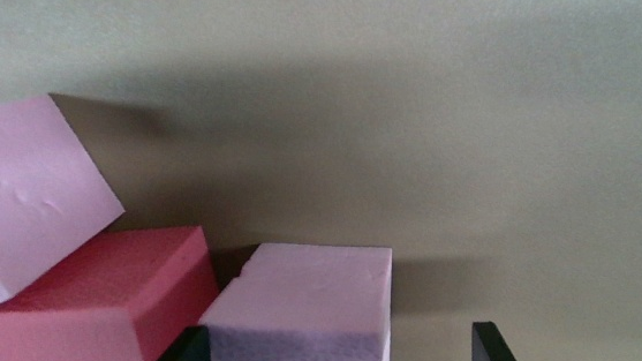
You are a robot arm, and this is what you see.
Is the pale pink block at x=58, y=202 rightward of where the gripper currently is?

Nope

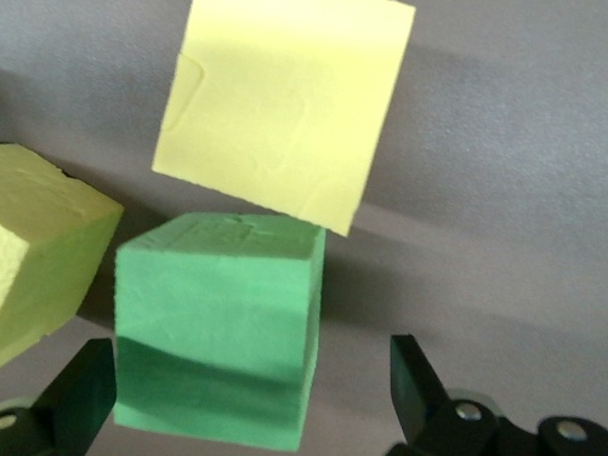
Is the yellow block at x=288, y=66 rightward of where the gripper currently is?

Yep

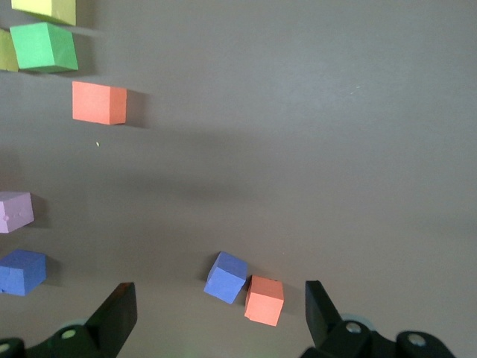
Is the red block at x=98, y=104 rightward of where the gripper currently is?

Nope

